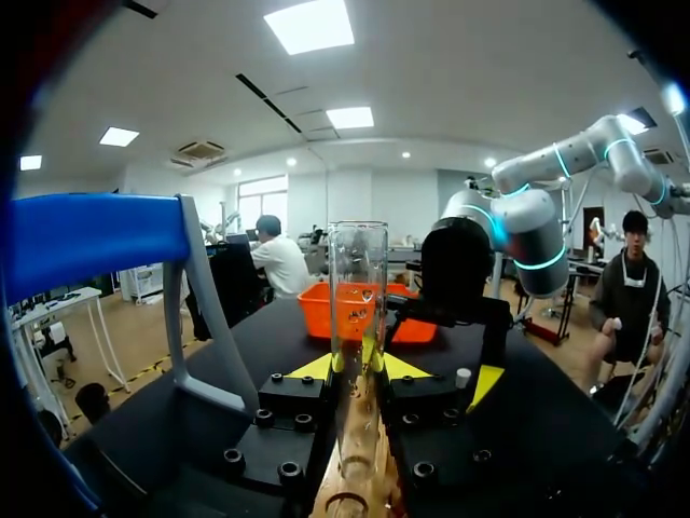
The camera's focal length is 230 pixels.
nearer item, the surface at <346, 91> vs the surface at <303, 175>:
The surface at <346, 91>
the surface at <165, 339> z-depth:
1.68 meters
the surface at <230, 111> depth from viewpoint:
2.06 meters
Euclidean distance the surface at <303, 175> to the surface at <346, 91>:
3.39 meters
the surface at <180, 166> depth value:
3.31 meters
depth at the surface at <378, 108>:
2.45 meters
